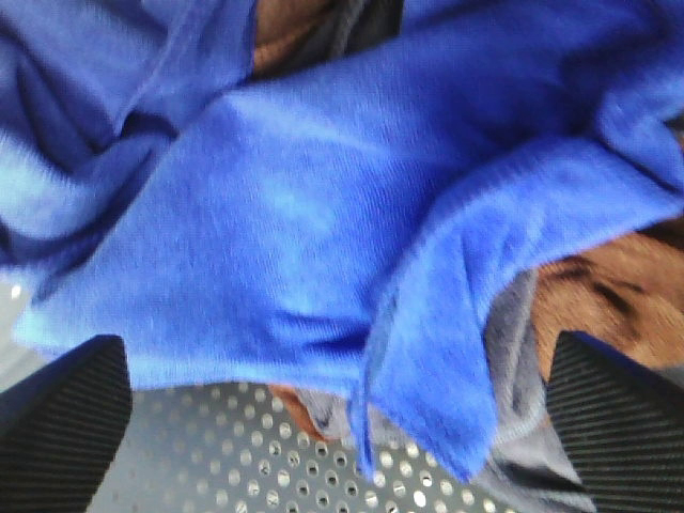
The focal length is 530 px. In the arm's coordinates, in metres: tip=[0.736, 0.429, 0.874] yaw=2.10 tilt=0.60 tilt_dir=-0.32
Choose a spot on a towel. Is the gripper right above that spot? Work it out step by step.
Towel: at (297, 230)
Where the gripper would land: (429, 218)
Offset right in the picture ≈ -0.049 m
Offset up in the picture ≈ -0.028 m
Picture right, in the arm's axes = (cos(yaw), sin(yaw)) = (cos(2.10), sin(2.10)) = (-0.505, 0.863)
Picture up, in the arm's axes = (-sin(yaw), cos(yaw)) = (-0.863, -0.505)
Move = offset right · picture right + offset up · picture up = -0.049 · (-0.505, 0.863) + (-0.028) · (-0.863, -0.505) = (0.049, -0.028) m
Goal = tip + move = (0.736, 0.429) + (0.049, -0.028) = (0.785, 0.401) m
Distance to move = √(0.049² + (-0.028)²) = 0.056 m
Lined up (within 0.02 m)? 0.056 ≥ 0.02, so no
